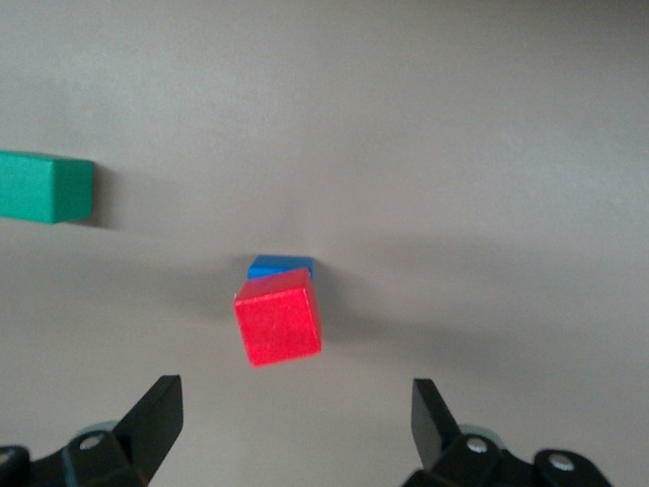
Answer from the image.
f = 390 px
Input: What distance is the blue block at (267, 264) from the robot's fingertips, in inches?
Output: roughly 6.4 in
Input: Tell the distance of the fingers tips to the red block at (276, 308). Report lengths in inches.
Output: That's about 4.0 in.
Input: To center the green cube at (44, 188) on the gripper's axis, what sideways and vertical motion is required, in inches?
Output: The gripper should go 7.8 in to the left and 3.4 in up.
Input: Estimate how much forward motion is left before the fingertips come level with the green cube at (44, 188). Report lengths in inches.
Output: Something like 5.4 in.
